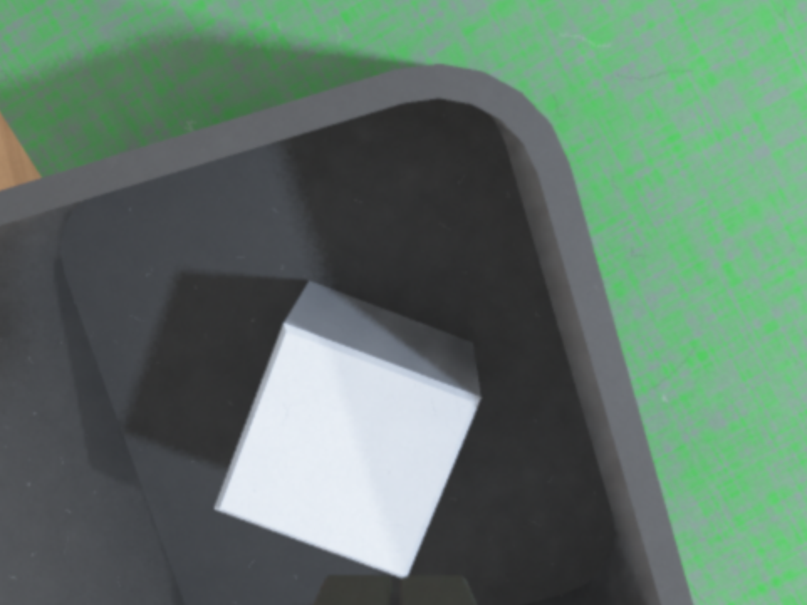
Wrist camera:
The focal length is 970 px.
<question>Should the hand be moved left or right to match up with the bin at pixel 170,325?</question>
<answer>left</answer>
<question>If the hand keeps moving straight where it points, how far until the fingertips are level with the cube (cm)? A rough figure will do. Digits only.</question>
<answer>10</answer>
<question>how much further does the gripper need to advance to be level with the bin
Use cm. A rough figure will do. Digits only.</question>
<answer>14</answer>
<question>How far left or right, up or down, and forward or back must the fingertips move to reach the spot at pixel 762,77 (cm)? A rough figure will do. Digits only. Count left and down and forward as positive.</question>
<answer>-9, -6, 14</answer>
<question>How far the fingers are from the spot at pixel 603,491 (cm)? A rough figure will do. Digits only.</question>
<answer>16</answer>
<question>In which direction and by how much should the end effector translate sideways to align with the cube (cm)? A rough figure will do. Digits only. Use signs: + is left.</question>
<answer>1</answer>
